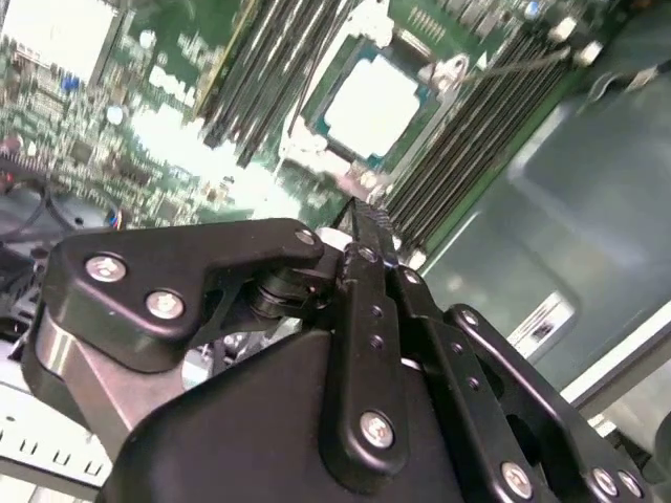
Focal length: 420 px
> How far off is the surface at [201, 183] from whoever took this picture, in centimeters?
26 centimeters
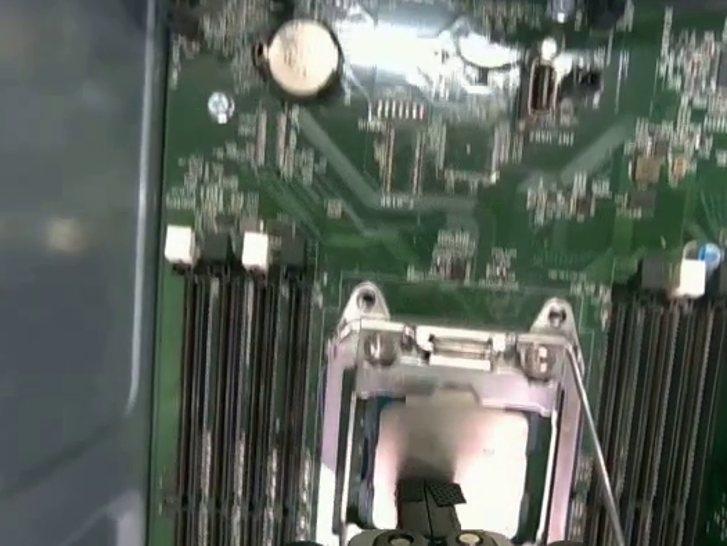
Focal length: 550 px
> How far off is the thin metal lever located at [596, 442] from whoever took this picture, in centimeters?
16 centimeters
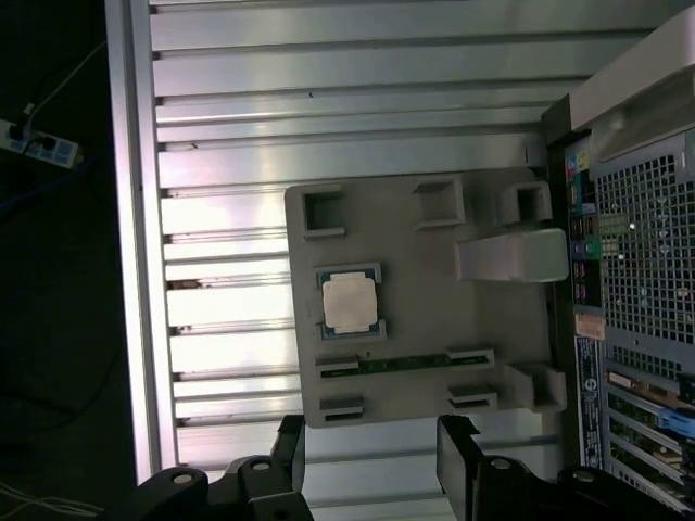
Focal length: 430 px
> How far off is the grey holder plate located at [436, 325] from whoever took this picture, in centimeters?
37 centimeters
